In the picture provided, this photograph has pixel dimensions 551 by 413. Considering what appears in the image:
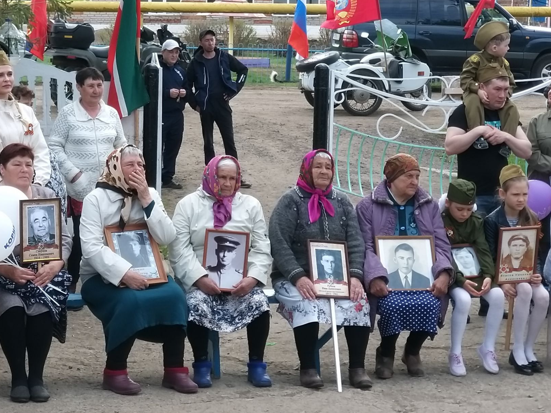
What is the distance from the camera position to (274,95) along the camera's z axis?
18.6 metres

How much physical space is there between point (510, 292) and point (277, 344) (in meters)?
1.58

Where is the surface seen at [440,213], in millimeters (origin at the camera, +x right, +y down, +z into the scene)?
(1051, 48, 5812)

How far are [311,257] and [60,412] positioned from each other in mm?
1691

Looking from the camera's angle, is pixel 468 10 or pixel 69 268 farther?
pixel 468 10

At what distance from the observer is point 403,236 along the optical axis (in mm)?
5655

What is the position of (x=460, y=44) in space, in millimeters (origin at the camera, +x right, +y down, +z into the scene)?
(3784, -3315, 18675)

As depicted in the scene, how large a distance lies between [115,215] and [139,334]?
0.71m

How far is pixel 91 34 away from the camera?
15.6 m

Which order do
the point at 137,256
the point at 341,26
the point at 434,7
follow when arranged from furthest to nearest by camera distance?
the point at 434,7 → the point at 341,26 → the point at 137,256

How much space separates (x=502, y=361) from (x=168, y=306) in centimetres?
230

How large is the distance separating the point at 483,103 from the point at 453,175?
5.94 metres

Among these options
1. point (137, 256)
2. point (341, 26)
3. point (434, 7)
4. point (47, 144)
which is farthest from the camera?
point (434, 7)

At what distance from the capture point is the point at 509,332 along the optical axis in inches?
238

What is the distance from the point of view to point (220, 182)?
17.8 ft

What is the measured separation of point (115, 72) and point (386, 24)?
392 inches

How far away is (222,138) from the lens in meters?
11.5

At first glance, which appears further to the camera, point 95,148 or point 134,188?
point 95,148

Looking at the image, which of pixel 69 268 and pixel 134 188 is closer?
pixel 134 188

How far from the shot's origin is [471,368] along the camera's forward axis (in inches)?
228

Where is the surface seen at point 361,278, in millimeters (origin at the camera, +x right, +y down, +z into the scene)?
(517, 437, 5494)

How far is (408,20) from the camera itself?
18678mm

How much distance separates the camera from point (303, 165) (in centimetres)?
561
